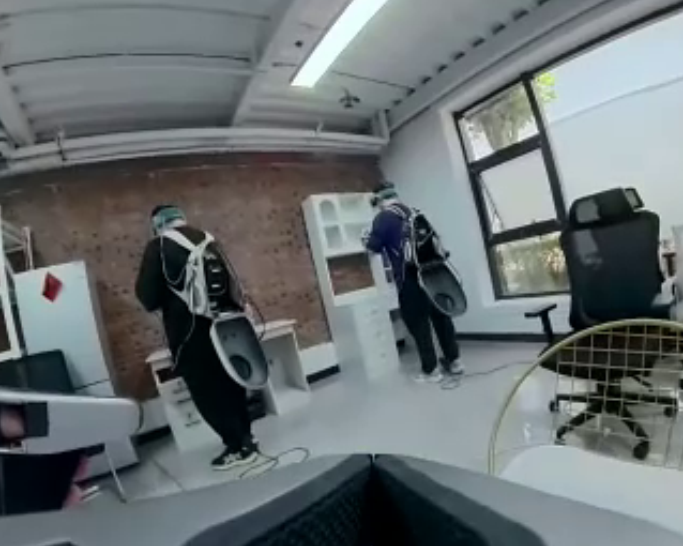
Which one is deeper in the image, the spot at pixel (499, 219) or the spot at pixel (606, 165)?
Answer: Of the two, the spot at pixel (606, 165) and the spot at pixel (499, 219), the farther is the spot at pixel (499, 219).
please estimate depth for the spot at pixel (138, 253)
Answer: Judging by eye, the spot at pixel (138, 253) is 2.72 meters from the camera.
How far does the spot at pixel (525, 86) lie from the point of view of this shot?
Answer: The spot at pixel (525, 86) appears at a camera distance of 2.59 meters.
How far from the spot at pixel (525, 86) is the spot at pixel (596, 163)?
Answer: In the real scene, the spot at pixel (596, 163) and the spot at pixel (525, 86) are separated by 1.01 meters, point to point.
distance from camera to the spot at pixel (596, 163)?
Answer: In this image, the depth of the spot at pixel (596, 163) is roughly 2.23 meters.
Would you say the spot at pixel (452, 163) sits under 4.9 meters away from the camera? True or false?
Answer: true
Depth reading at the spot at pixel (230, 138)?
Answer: The spot at pixel (230, 138) has a depth from the camera of 2.81 meters.
